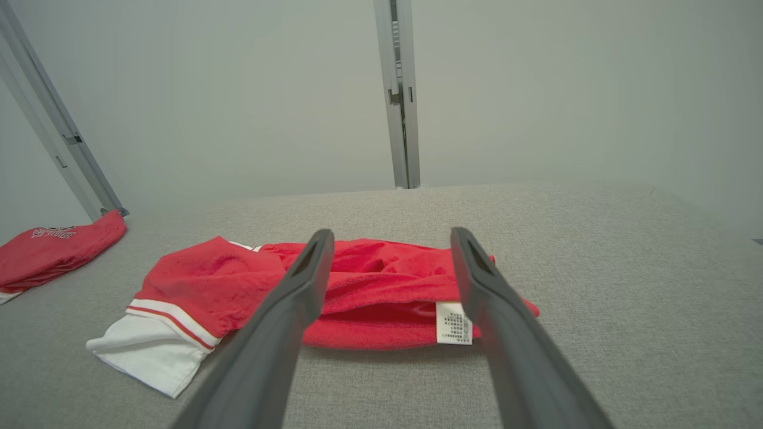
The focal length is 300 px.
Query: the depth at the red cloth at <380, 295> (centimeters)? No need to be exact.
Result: 23
